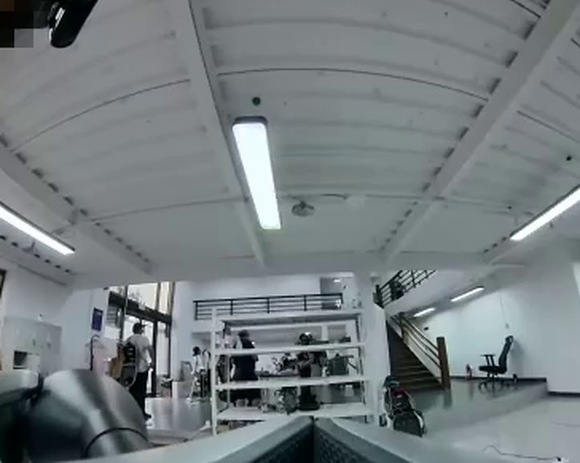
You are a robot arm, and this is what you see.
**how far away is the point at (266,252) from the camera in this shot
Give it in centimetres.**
376.8

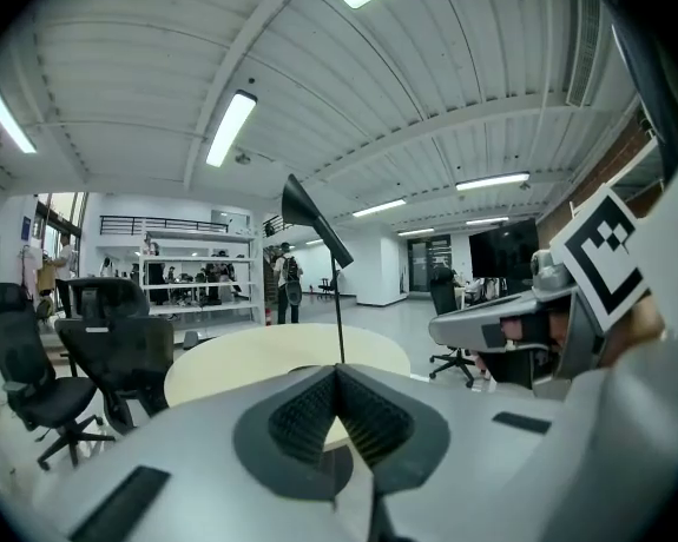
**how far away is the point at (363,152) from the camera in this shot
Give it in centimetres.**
233.8

